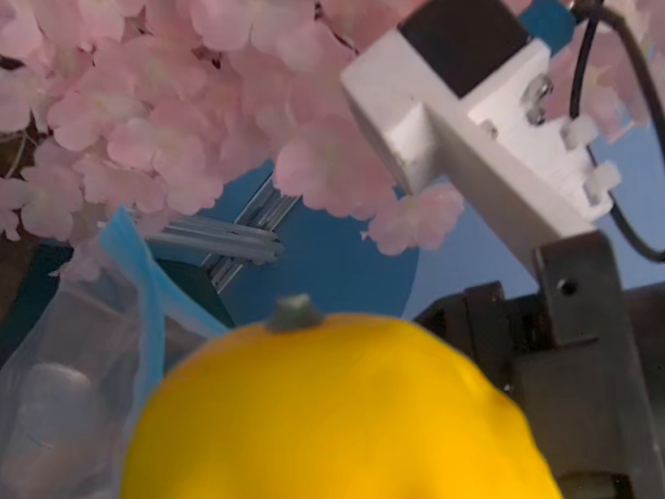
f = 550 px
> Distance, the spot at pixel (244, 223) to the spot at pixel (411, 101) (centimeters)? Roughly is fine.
62 centimeters
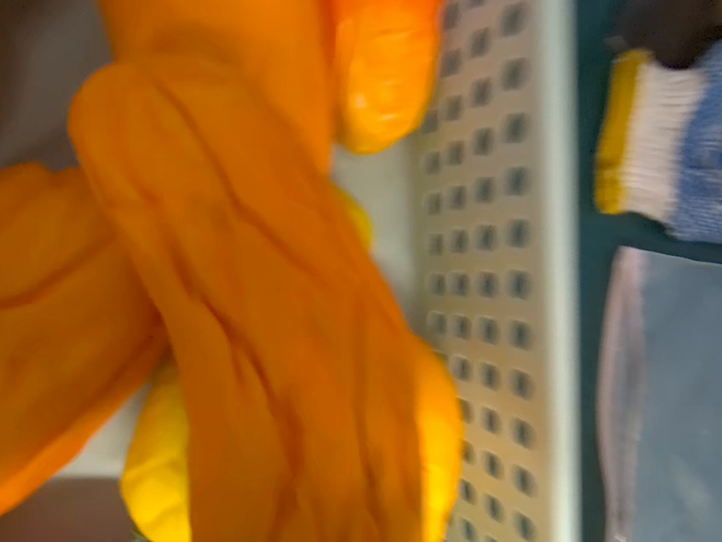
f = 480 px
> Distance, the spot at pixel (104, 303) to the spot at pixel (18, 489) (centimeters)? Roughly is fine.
5 centimeters
